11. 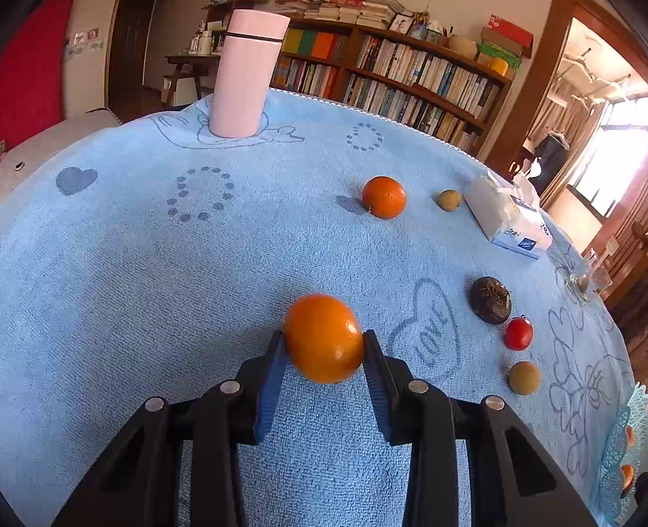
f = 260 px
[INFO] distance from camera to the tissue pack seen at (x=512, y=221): 238 millimetres
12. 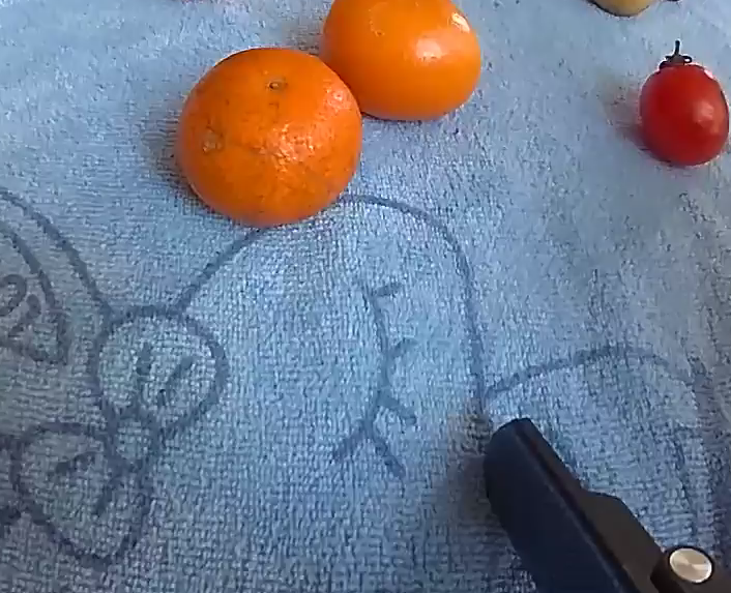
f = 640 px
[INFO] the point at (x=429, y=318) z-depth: 131 millimetres
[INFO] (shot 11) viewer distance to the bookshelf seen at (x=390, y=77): 1044 millimetres
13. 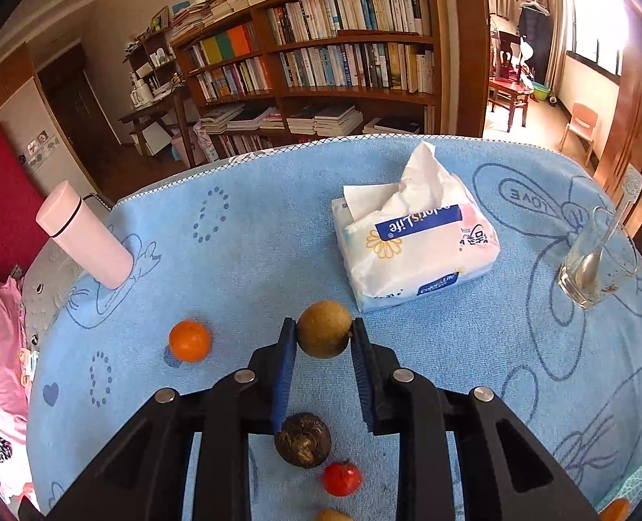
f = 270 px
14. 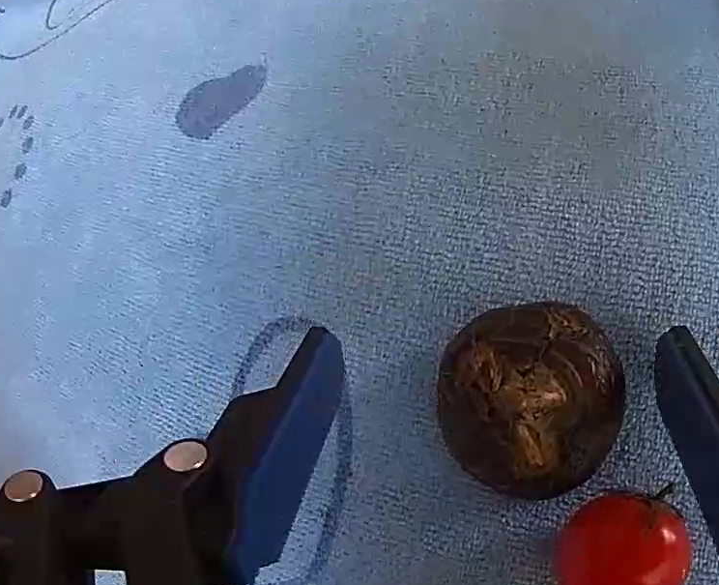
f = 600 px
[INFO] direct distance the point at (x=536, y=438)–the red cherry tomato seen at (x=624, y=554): 29 millimetres
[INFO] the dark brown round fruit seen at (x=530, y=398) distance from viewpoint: 109 millimetres
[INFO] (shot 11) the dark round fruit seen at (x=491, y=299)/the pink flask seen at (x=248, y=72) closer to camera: the dark round fruit
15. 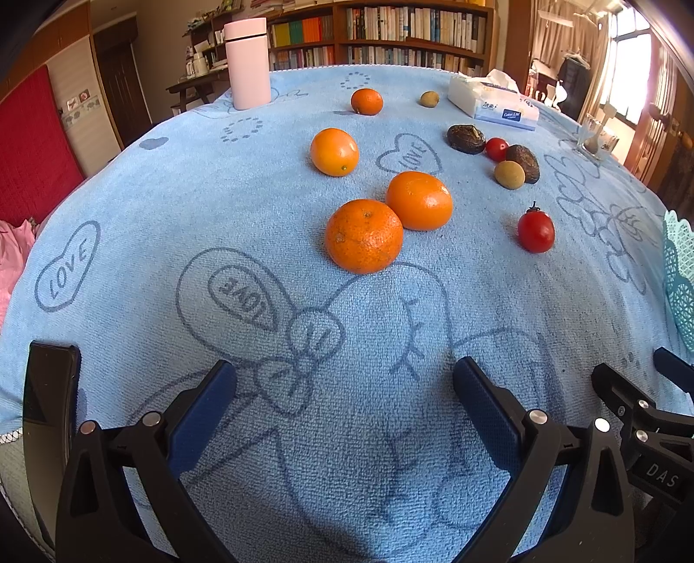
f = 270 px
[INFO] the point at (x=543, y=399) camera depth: 92 millimetres
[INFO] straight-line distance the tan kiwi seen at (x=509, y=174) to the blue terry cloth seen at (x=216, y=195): 235 millimetres
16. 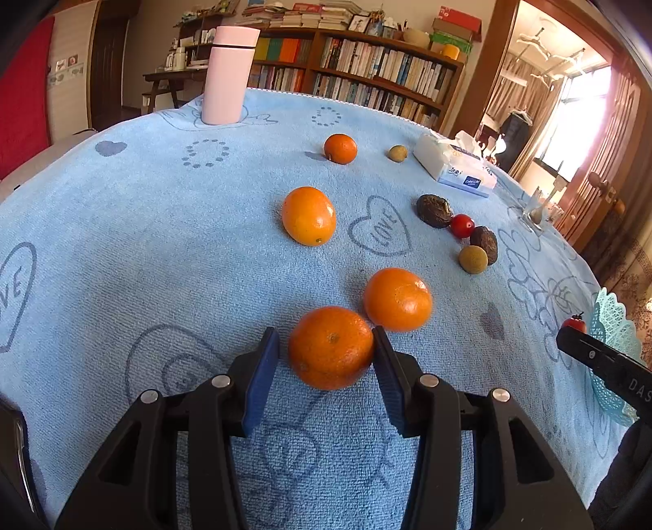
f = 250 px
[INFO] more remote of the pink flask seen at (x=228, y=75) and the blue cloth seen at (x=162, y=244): the pink flask
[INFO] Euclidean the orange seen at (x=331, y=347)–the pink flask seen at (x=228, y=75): 360 millimetres
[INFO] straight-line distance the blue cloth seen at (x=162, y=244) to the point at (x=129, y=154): 124 millimetres
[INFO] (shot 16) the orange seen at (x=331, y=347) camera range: 99 millimetres
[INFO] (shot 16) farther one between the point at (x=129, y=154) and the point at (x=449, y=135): the point at (x=449, y=135)
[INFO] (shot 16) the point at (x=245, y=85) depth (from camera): 288 millimetres
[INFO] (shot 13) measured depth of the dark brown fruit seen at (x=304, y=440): 144 millimetres
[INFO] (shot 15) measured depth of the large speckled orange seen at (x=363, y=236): 120 millimetres
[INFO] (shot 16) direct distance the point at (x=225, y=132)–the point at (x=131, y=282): 230 millimetres
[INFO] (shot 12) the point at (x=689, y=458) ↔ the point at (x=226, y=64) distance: 128 millimetres
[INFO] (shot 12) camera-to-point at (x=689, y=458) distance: 120 millimetres
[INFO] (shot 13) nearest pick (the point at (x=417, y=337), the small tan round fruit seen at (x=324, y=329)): the small tan round fruit seen at (x=324, y=329)
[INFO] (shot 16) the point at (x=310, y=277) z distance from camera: 156 millimetres
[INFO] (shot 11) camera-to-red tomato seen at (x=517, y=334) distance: 158 millimetres
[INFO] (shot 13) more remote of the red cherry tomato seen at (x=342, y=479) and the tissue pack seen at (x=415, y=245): the tissue pack
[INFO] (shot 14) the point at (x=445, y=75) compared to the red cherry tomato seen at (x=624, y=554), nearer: the red cherry tomato seen at (x=624, y=554)
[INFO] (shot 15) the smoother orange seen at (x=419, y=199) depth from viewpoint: 139 millimetres
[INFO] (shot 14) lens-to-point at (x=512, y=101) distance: 157 millimetres
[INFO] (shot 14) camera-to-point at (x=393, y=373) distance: 145 millimetres
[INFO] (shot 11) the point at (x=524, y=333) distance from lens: 155 millimetres
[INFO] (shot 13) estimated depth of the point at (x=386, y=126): 1115 millimetres
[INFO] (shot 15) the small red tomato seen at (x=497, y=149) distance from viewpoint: 204 millimetres
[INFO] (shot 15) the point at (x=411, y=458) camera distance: 84 millimetres
